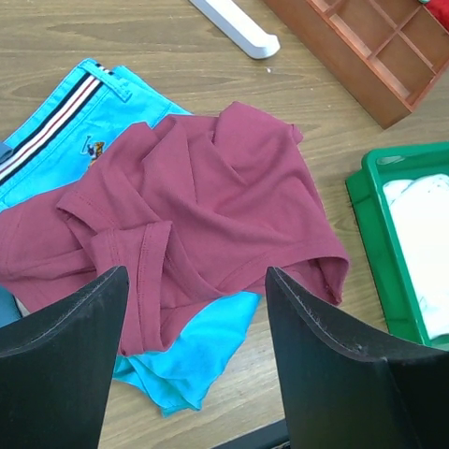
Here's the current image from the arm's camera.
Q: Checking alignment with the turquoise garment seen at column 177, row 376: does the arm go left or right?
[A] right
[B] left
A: [B]
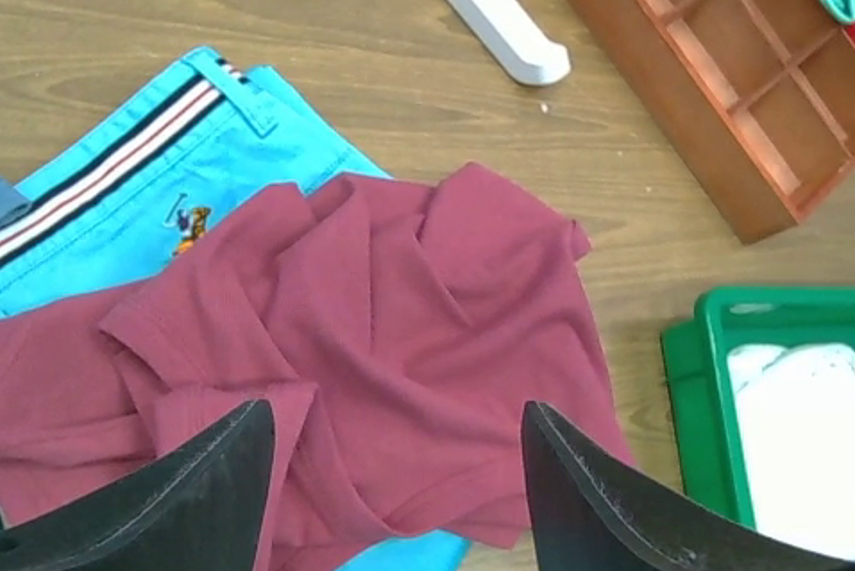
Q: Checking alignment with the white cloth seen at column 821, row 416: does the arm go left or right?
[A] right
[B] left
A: [A]
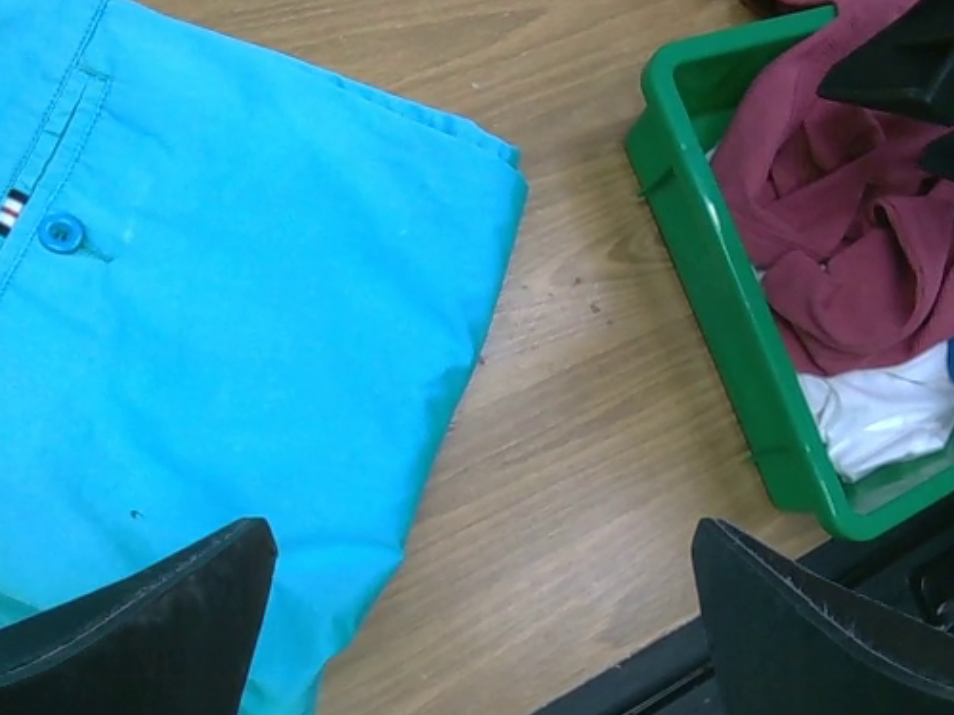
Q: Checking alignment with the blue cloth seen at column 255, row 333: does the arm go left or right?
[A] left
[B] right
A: [A]
